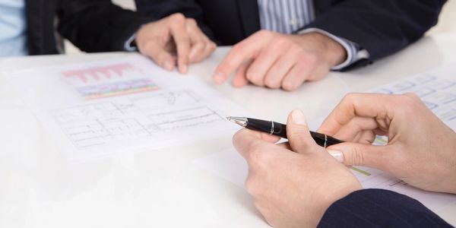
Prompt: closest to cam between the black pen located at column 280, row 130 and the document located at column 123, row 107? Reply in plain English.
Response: In the depth comparison of the black pen located at column 280, row 130 and the document located at column 123, row 107, the closer one is the black pen.

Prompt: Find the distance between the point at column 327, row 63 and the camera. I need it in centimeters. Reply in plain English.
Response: The point at column 327, row 63 is at a depth of 110.0 cm.

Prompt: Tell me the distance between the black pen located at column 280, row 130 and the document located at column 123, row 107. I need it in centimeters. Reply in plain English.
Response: Straight-line distance, the black pen located at column 280, row 130 to the document located at column 123, row 107: 25.3 cm.

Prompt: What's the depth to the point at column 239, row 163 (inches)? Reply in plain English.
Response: The estimated depth of the point at column 239, row 163 from the camera is 33.2 in.

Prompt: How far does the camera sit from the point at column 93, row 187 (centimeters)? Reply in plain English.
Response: The camera sees the point at column 93, row 187 at a depth of 80.1 cm.

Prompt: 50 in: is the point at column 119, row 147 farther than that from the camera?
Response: nope

